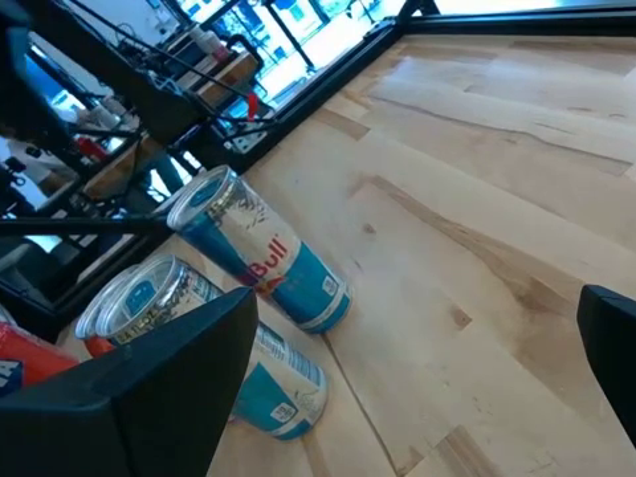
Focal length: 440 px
Is the red can @ x=11, y=359 left or right of the robot hand? Tell me briefly. Easy: left.
What is the lateral distance, with direction, from the gripper tips to the silver-and-blue drink can @ x=223, y=219? (Unit: inches) Tell me briefly. 4.2 inches left, roughly.
Ignoring left-right and up-down, how far ahead of the fingers along the approach axis is the silver-and-blue drink can @ x=223, y=219? (Unit: inches) Tell me briefly. 5.8 inches more.
distance camera the red can @ x=11, y=359
(Unit: inches) Tell me briefly. I'd estimate 14.7 inches.
